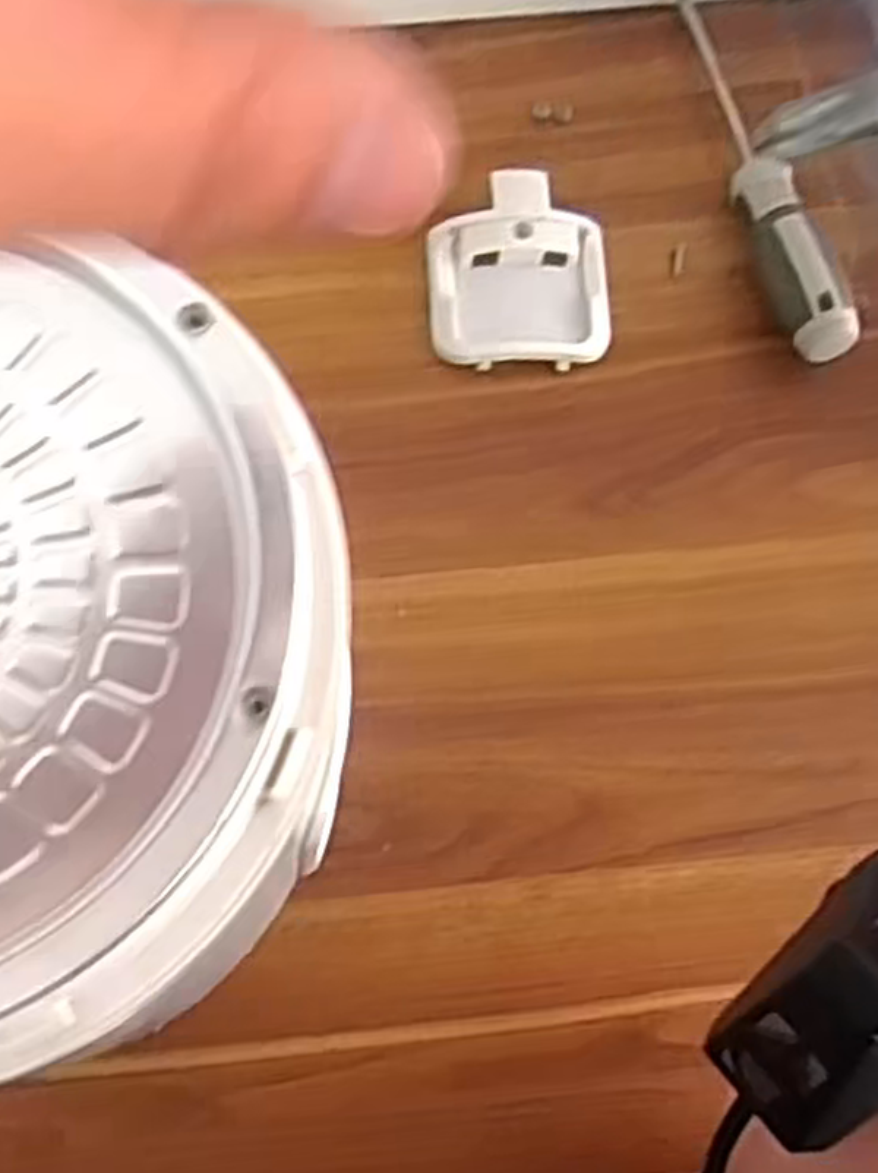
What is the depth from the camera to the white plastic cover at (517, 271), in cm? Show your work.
Edges: (517, 169), (517, 365)
Physical span across the line of sight ≈ 8.0 cm
Span in the image = 365 - 169 = 196 px
Focal length ≈ 1120 px
Distance = focal length · physical span / span in the image = 1120 · 8.0 / 196 = 45.7 cm
